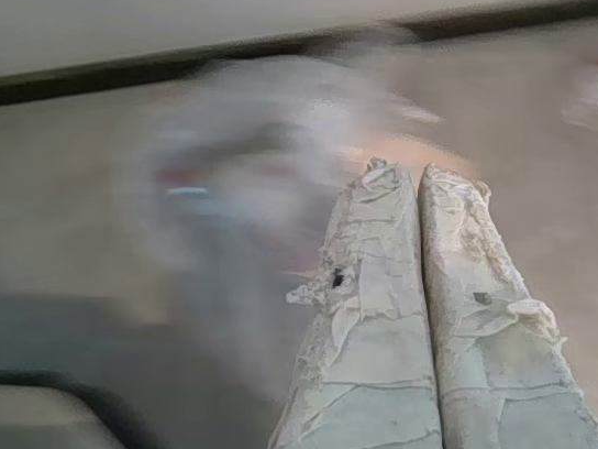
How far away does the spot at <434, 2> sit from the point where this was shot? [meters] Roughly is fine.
0.73 meters

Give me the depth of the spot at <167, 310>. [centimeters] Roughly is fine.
74 centimeters

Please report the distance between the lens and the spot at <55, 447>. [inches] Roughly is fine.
19 inches

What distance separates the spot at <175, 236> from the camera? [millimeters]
621 millimeters

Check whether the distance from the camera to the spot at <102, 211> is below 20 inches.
nope

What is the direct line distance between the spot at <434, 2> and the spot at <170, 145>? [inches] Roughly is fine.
13 inches

